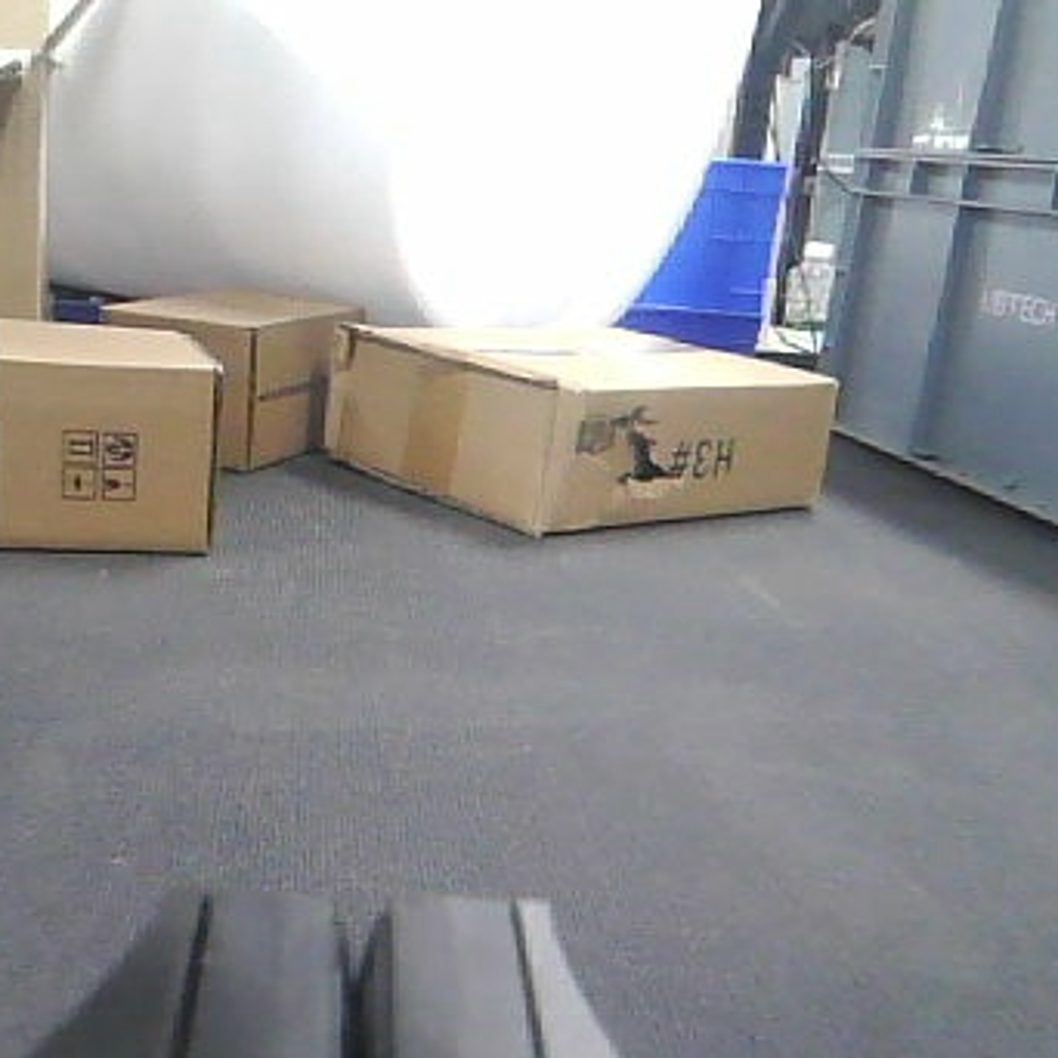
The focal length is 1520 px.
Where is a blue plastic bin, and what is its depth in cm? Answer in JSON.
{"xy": [706, 292], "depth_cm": 148.3}
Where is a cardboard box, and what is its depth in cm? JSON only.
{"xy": [539, 431], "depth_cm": 86.6}
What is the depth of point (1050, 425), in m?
0.982
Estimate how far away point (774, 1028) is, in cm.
40.0
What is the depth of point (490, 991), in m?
0.101
